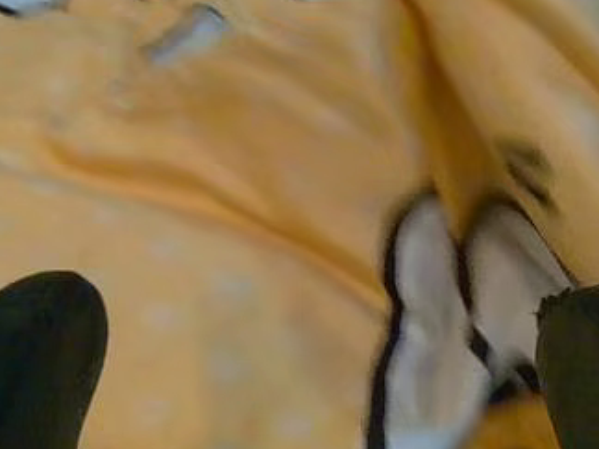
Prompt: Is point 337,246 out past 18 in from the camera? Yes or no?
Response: no

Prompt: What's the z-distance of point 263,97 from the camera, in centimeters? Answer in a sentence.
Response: From where the picture was taken, point 263,97 is about 26.7 cm away.

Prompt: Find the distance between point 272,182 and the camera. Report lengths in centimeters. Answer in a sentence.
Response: The camera is separated from point 272,182 by 25.6 cm.

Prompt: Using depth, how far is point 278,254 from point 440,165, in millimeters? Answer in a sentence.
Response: As the crow flies, point 278,254 to point 440,165 is 60 mm.

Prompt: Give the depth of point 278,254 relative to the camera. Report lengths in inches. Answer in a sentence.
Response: In this image, the depth of point 278,254 is roughly 9.6 in.

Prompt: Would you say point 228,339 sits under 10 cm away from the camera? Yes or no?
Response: no

